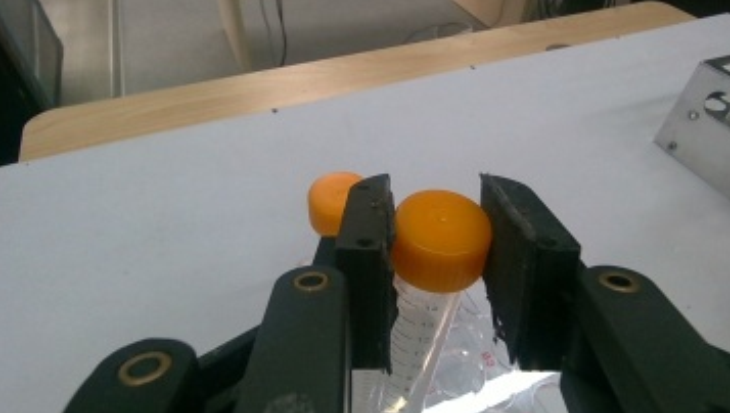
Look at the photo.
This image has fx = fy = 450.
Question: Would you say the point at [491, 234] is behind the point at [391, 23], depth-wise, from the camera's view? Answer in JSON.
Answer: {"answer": false}

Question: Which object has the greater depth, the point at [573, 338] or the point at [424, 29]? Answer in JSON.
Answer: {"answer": "point at [424, 29]"}

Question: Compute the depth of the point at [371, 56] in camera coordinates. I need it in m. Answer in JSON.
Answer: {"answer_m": 0.486}

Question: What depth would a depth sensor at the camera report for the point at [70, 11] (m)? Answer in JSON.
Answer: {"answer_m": 2.106}

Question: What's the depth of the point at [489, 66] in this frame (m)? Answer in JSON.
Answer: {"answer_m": 0.437}

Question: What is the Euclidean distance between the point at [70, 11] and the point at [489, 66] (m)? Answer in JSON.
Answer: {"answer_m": 2.351}

